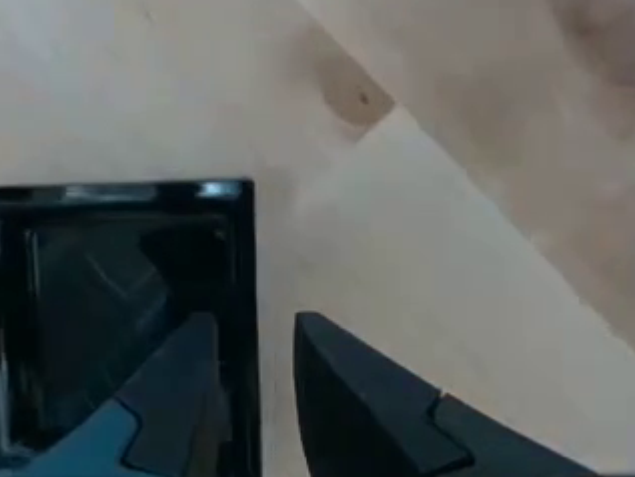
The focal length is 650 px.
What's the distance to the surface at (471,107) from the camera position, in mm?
Around 117 millimeters.
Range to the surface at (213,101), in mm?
Around 124 millimeters.
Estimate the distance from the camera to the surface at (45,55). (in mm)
Around 129 millimeters.
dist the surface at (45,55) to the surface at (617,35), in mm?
Around 105 millimeters.
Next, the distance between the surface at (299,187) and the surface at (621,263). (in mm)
Around 55 millimeters.
